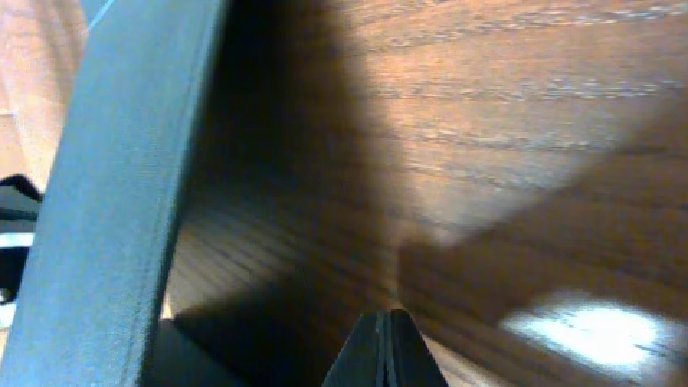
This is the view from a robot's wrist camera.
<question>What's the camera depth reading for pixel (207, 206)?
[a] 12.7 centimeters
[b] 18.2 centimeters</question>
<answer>b</answer>
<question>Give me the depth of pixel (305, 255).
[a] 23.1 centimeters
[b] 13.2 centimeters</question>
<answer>b</answer>
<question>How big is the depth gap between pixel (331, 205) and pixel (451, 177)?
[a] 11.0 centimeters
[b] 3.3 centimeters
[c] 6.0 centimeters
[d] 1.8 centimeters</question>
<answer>b</answer>
